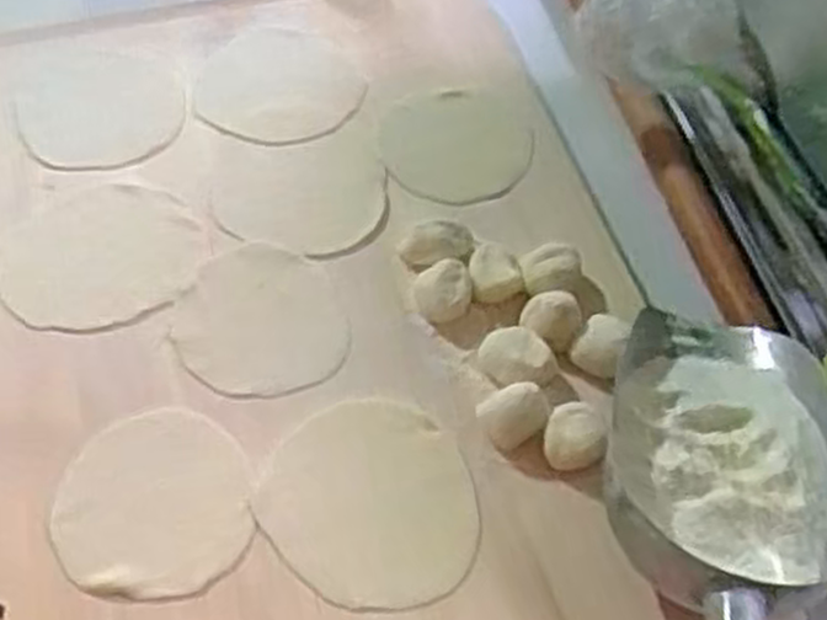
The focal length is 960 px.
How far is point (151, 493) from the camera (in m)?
0.471
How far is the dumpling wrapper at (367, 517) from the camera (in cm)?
47.0
